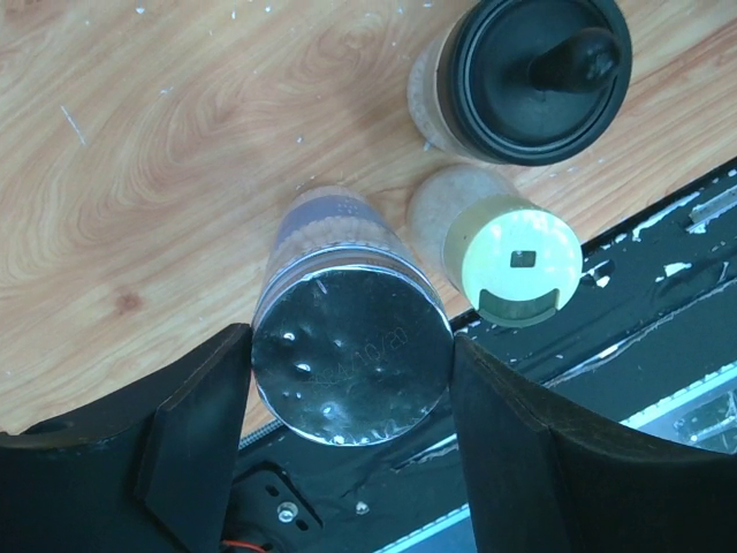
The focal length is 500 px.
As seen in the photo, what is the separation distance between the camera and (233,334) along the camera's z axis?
0.135 meters

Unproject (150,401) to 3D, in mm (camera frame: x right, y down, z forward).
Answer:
(-39, 23, 88)

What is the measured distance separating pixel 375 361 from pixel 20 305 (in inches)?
10.38

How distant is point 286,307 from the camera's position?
0.134 m

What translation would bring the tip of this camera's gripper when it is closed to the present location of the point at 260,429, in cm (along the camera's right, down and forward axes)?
(-6.6, 8.2, 18.0)

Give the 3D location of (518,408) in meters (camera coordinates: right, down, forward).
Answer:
(0.027, 0.024, 0.090)

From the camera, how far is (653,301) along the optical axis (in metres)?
0.313

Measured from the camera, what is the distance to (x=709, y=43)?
271 mm

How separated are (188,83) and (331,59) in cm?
7.7

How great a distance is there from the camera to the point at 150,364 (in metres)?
0.308

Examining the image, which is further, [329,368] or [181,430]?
[329,368]

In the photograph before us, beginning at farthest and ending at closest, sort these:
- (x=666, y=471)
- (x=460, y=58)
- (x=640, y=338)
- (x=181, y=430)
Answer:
1. (x=640, y=338)
2. (x=460, y=58)
3. (x=181, y=430)
4. (x=666, y=471)

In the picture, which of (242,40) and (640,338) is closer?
(242,40)

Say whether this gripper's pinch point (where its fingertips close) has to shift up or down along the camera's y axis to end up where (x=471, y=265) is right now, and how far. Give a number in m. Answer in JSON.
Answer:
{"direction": "up", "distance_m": 0.024}

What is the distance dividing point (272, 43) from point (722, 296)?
0.307 meters

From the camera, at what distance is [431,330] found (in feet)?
0.452

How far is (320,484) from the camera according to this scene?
0.338 meters

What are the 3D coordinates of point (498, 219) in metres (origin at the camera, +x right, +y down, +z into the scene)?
(0.047, -0.021, 0.183)

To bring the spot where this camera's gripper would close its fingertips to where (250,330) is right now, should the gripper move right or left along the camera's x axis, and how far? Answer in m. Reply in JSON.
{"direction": "left", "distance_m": 0.029}

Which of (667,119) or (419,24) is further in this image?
(667,119)

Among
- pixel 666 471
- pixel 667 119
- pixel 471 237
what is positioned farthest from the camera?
pixel 667 119

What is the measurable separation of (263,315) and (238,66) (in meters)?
0.179

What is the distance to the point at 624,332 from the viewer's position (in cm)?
31.7

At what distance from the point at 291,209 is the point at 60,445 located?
201 millimetres

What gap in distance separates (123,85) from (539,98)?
0.213 m

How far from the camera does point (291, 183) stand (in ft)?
0.920

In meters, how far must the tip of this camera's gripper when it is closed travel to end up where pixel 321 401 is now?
0.019
